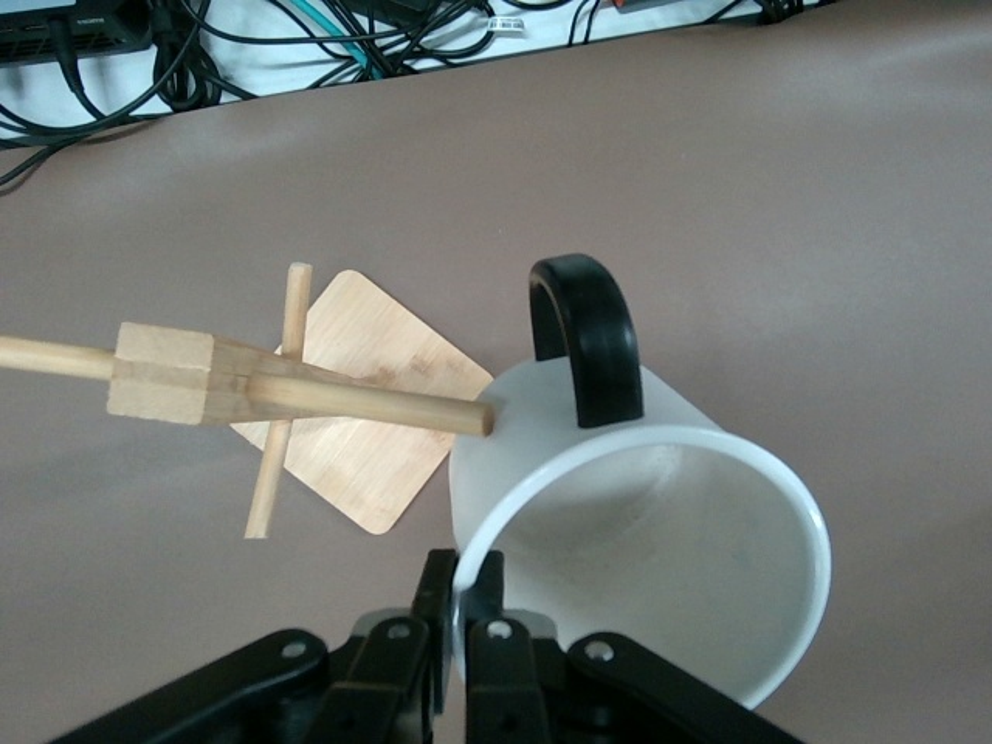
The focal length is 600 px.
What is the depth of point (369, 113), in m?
0.51
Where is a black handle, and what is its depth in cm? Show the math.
Pixel: (580, 318)
Edge pixels: (567, 254), (601, 425)
Span in the image = sqrt((601 - 567)^2 + (425 - 254)^2) = 174 px
Physical span: about 4.4 cm
Depth = focal length * physical span / span in the image = 600 * 4.4 / 174 = 15.2 cm
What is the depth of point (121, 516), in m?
0.47
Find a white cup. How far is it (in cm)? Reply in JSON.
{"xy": [642, 523], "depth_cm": 22.8}
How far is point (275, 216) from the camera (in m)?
0.49
